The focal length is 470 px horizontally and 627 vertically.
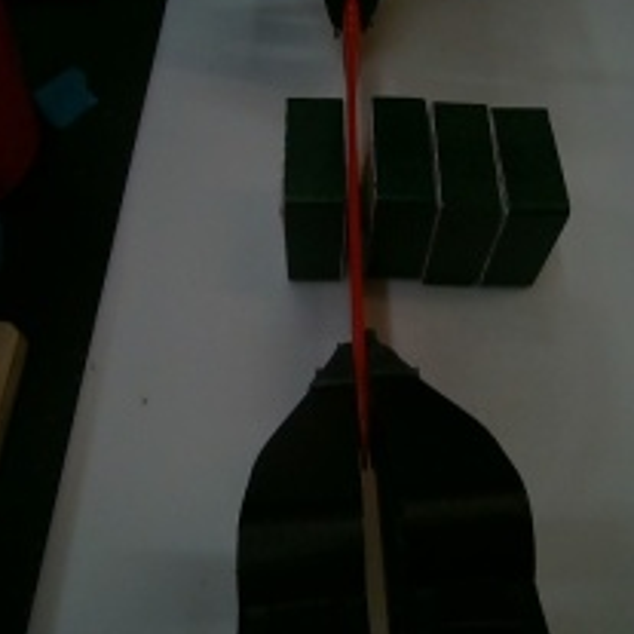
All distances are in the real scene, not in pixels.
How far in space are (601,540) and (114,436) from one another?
15.3cm

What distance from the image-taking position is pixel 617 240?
17.6 cm

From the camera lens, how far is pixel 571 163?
0.191 m

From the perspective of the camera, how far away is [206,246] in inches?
6.87

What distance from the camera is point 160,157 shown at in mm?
189

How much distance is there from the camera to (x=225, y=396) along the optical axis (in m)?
0.155

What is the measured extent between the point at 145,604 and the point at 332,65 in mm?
170

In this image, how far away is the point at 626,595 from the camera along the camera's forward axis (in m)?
0.135

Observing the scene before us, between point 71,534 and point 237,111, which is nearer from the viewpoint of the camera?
point 71,534

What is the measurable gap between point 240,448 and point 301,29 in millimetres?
146

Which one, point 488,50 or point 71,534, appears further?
point 488,50

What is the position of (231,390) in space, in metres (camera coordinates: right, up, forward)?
(-0.028, -0.018, 0.156)

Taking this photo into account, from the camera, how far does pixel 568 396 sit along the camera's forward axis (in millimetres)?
156

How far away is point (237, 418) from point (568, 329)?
0.387 ft

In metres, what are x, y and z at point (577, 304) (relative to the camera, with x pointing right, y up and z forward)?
(0.096, 0.003, 0.167)

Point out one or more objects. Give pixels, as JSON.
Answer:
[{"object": "thin red toy knife", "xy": [353, 182]}, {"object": "dark green blocky sushi roll", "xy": [460, 194]}]

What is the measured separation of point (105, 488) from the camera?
0.146m
